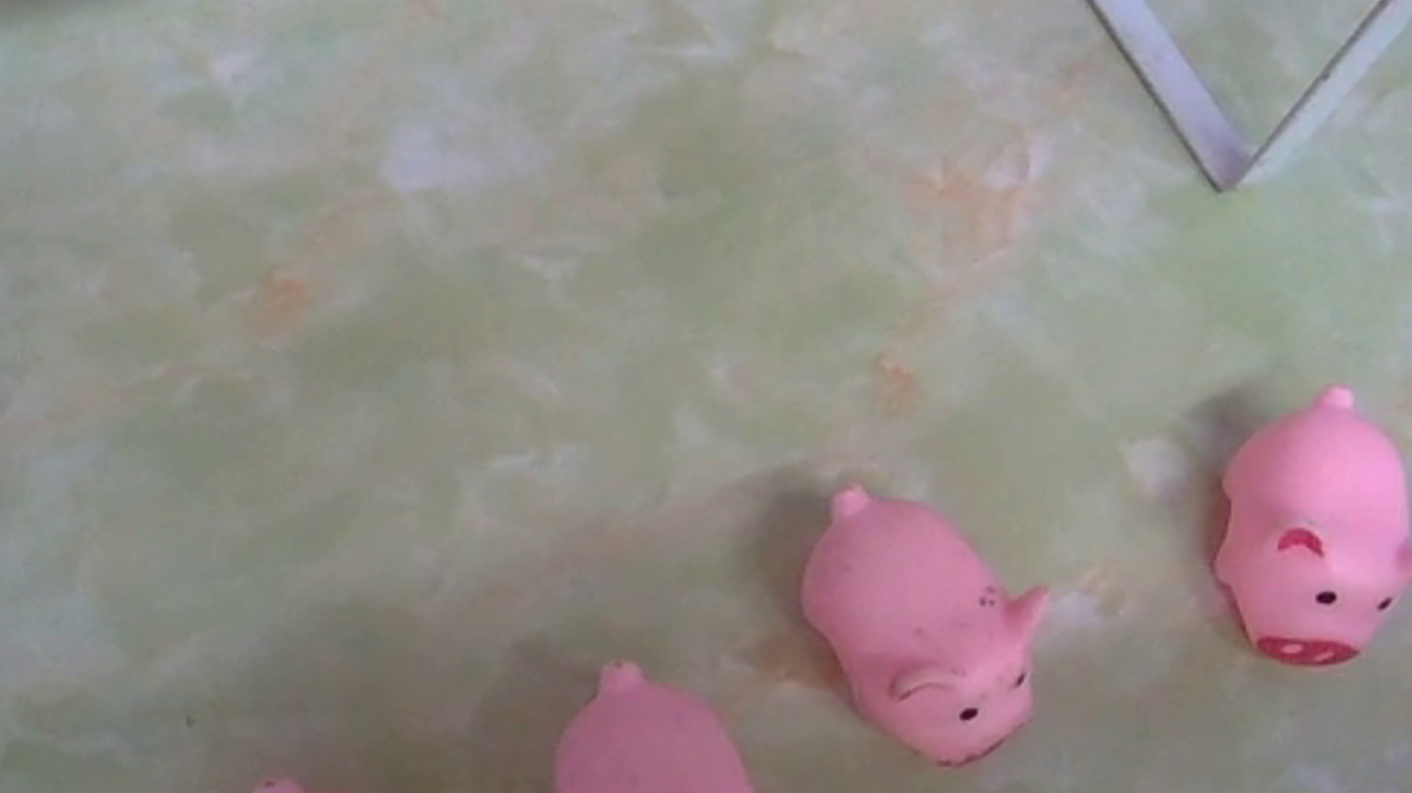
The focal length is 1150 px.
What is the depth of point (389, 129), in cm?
24.0
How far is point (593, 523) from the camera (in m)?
0.21
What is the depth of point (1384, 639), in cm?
22.2
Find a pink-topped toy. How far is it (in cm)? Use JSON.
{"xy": [1317, 558], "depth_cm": 19.9}
